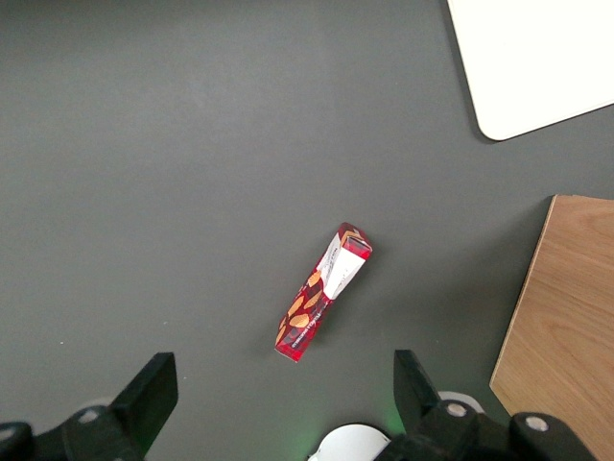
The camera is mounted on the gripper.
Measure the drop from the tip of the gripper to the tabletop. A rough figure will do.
0.46 m
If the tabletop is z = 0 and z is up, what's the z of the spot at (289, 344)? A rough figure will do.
0.10 m
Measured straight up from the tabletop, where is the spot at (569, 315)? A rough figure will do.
0.15 m
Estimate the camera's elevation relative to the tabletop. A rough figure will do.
0.61 m
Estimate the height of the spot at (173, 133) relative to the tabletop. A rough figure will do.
0.00 m
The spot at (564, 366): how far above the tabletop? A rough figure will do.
0.18 m
